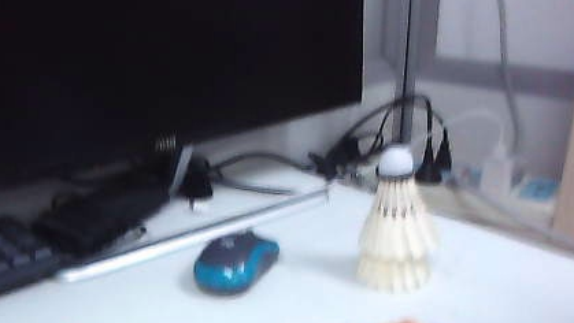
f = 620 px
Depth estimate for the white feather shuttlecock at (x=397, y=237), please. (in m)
0.497m.
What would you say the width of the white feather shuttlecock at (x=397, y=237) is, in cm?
5.2cm.
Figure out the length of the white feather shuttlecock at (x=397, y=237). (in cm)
9.4cm.
